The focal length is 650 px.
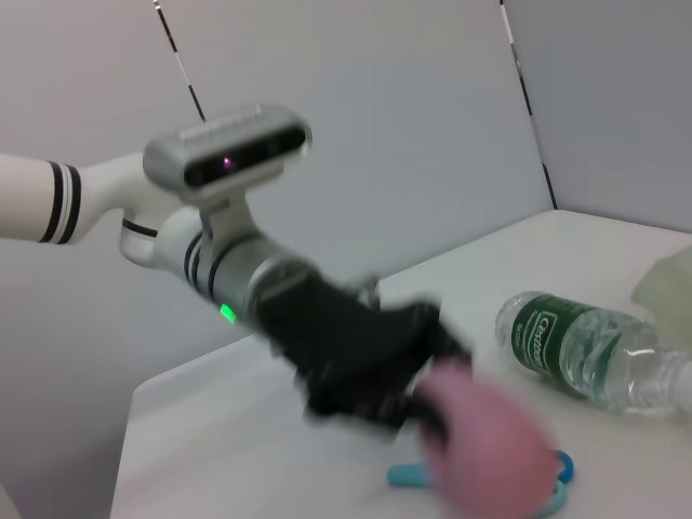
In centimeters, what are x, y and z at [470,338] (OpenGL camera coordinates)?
(11.0, -7.3, -61.1)

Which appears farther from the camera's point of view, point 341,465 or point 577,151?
point 577,151

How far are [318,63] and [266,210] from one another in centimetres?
19.0

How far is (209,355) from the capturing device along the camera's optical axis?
81.6cm

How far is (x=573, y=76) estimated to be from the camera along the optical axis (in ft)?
2.48

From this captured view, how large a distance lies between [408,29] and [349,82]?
9.8 cm

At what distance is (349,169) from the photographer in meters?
0.84

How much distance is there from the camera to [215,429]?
0.61 m

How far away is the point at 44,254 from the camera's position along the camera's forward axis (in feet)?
2.51

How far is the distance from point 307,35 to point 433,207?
27.0 cm

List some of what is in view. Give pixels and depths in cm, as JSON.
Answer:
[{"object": "bottle", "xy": [584, 346], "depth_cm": 42.6}]

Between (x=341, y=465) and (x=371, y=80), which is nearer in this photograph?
(x=341, y=465)

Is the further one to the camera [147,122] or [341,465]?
[147,122]

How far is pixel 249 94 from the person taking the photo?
787 millimetres

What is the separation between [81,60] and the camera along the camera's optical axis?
2.408ft

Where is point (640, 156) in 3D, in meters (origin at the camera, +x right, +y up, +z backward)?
(0.304, 0.111, -0.700)

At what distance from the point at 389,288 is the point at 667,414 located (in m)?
0.44

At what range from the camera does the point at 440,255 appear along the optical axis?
881mm
